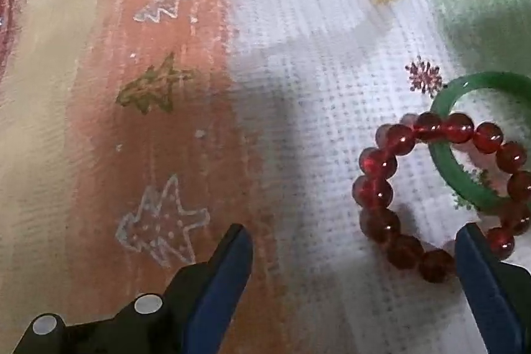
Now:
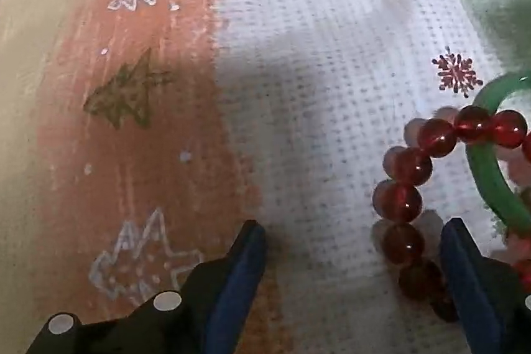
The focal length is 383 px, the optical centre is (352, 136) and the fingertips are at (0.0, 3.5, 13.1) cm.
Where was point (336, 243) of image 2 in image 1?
[323, 207]
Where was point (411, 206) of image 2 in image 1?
[385, 195]
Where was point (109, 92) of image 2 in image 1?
[138, 87]
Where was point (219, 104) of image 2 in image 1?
[231, 93]
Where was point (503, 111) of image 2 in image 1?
[455, 113]
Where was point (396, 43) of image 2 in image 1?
[376, 52]
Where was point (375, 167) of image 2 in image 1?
[356, 147]
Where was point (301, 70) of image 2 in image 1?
[297, 69]
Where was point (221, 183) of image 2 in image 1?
[228, 154]
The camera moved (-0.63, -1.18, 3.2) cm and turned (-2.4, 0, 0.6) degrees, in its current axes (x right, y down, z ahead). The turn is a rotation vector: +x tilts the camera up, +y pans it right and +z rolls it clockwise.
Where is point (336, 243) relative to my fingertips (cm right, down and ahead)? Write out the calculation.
In image 1: (323, 207)
Lens distortion: small
Corrected for the turn = (323, 207) rotated by (2.4, 0, -0.6) degrees = (324, 191)
Shift in y = 191 - 243 = -52 px
Pixels from centre = 191 - 136 = 55 px
Depth = (focal length × move down - pixels from centre × move ahead) / shift = (383 × (-1.18) - 55 × 3.2) / (-52) = (-451.94 - 176) / (-52) = -627.94 / (-52) = 12.1 cm
Right of the camera = (x - centre x) × depth / focal length = (336 - 352) × 12.1 / 383 = -0.5 cm
Down from the camera = (y - centre y) × depth / focal length = (243 - 136) × 12.1 / 383 = 3.4 cm
From the fingertips = (right, down, depth) - fingertips = (-0.5, 3.4, 12.1) - (0.0, 3.5, 13.1) = (-0.5, -0.1, -1.0) cm
Would the fingertips close on that exact spot? yes
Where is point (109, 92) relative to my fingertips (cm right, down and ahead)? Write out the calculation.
In image 1: (138, 87)
Lens distortion: too large to triangulate
Depth ≈ 13.5 cm
Right of the camera ≈ -10.1 cm
Down from the camera ≈ -1.8 cm
From the fingertips = (right, down, depth) - fingertips = (-10.1, -1.8, 13.5) - (0.0, 3.5, 13.1) = (-10.1, -5.3, 0.4) cm
Would the fingertips close on that exact spot? no
